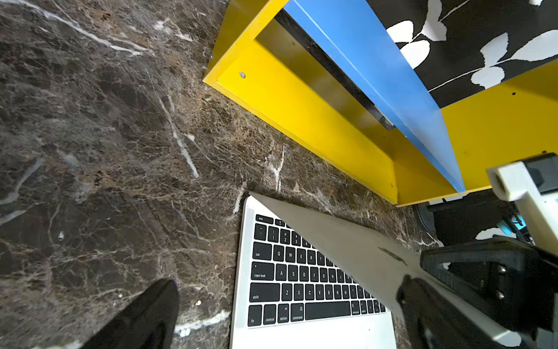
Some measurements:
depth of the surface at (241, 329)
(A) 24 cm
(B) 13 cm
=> A
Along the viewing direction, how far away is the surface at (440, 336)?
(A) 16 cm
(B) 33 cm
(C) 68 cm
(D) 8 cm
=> D
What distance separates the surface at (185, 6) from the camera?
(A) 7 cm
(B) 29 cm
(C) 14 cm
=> B
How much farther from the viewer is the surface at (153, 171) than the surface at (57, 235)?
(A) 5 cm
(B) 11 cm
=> A
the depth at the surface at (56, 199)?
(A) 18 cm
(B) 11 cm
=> A
